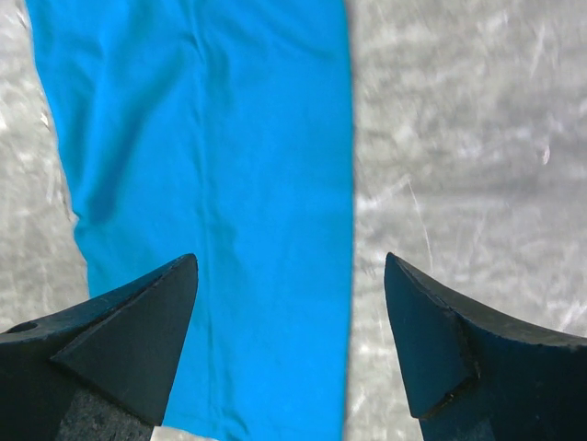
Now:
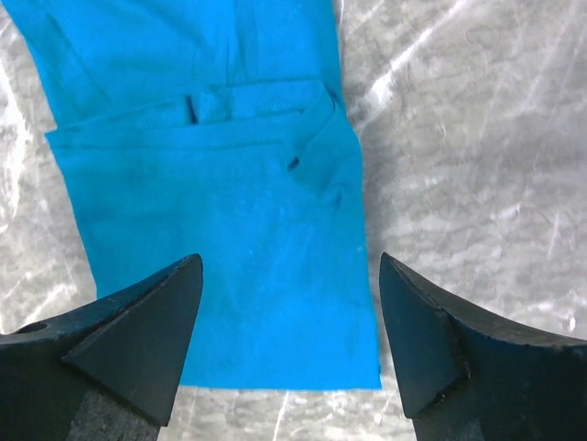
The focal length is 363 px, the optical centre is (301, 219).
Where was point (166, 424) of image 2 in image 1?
on the gripper
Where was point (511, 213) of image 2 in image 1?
[497, 23]
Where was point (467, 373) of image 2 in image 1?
on the gripper
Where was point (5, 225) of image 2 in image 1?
out of view
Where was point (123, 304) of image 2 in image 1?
on the gripper
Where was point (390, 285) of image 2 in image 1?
on the gripper
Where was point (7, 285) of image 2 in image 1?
out of view
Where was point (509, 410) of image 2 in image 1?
on the gripper
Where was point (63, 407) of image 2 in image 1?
on the gripper
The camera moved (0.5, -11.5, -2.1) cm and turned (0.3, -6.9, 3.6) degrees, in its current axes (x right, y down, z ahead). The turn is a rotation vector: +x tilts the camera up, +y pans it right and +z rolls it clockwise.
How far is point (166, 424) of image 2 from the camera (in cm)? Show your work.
Same point in image 1: it moves with the camera, so can't triangulate
Depth by eye: about 11.2 cm
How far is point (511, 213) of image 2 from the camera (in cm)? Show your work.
Same point in image 1: (497, 23)
Lens distortion: small
With the camera's turn undone = (497, 23) rotated by (-0.3, 6.9, -3.6) degrees = (543, -3)
Shift in y = -3 - 213 = -216 px
Pixels from centre = -3 - 219 = -222 px
Depth = (focal length * move down - pixels from centre * move ahead) / shift = (363 * (-11.5) - (-222) * (-2.1)) / (-216) = (-4174.5 - 466.2) / (-216) = -4640.7 / (-216) = 21.5 cm
